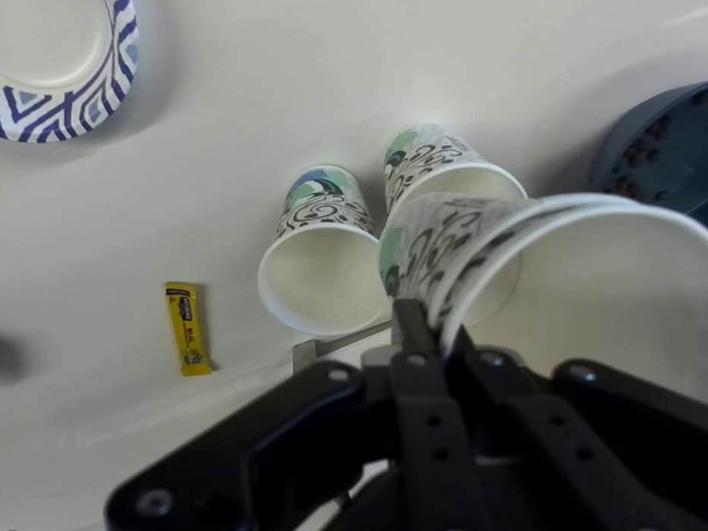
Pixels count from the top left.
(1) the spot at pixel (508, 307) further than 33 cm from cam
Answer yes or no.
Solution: No
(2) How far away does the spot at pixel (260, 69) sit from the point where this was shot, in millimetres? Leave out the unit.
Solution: 386
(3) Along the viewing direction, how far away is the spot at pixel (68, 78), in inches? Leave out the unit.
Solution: 14.5
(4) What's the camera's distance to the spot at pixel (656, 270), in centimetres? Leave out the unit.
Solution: 18.8
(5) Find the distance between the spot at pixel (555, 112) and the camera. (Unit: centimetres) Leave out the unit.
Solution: 42.7
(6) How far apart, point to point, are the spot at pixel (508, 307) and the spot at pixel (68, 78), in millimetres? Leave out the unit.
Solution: 324
